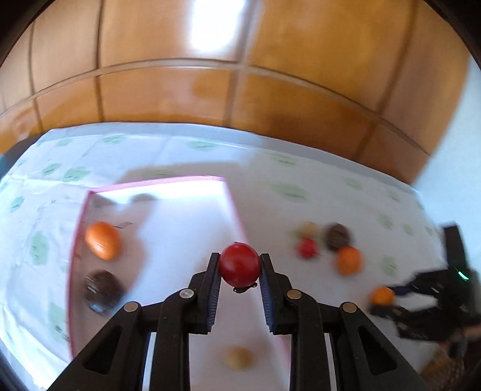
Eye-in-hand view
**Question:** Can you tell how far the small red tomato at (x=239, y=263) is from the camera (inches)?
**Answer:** Its depth is about 3.9in.

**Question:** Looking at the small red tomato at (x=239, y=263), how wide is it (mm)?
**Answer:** Probably around 23mm.

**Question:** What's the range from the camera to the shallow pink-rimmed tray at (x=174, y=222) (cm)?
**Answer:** 21.6cm, roughly.

